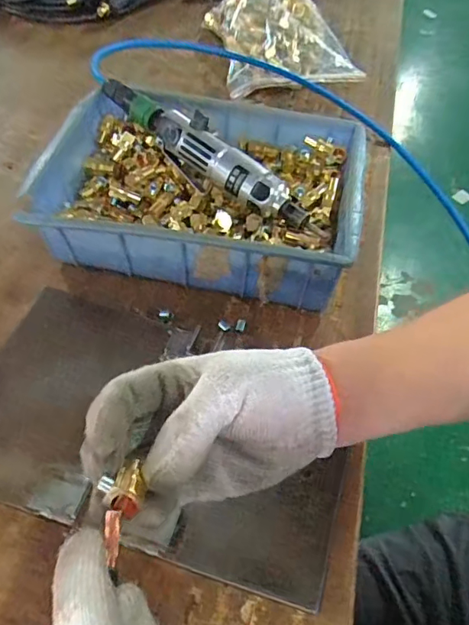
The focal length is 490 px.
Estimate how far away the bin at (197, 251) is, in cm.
49.6
